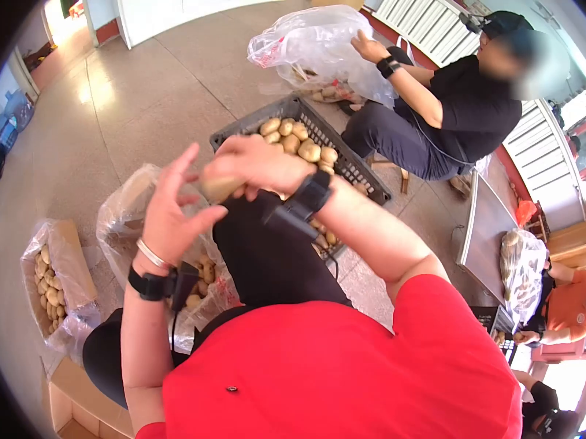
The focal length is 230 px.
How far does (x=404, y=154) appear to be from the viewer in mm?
623

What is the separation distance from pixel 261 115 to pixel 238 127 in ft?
0.287

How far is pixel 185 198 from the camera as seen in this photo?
0.314 m

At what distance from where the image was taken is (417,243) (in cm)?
27.5

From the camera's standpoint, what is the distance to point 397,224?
0.274m

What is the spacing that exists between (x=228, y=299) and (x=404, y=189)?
0.899 m

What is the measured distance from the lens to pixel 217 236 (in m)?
0.403

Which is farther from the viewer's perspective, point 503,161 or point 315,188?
point 503,161

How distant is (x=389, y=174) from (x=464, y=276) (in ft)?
2.252

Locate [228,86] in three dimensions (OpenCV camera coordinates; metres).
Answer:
(-0.337, -0.673, 0.966)

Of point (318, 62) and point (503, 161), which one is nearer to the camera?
point (318, 62)

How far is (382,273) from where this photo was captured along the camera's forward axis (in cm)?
29.1

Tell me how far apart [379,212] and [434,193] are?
0.995 m

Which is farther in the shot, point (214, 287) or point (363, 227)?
point (214, 287)

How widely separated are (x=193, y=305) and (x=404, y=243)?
1.982 feet

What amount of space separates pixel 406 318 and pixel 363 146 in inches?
20.35

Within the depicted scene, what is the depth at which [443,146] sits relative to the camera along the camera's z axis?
608 millimetres

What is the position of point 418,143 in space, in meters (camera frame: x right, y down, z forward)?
(0.402, -0.249, 0.617)

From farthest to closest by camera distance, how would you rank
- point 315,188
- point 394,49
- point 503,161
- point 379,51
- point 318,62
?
1. point 503,161
2. point 394,49
3. point 318,62
4. point 379,51
5. point 315,188

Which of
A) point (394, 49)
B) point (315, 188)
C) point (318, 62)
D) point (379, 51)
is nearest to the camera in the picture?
point (315, 188)

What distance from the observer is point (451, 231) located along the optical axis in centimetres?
101.1

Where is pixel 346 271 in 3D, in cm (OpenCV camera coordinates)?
(20.8, 20.5, 84.9)

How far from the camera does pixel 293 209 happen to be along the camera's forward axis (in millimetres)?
273
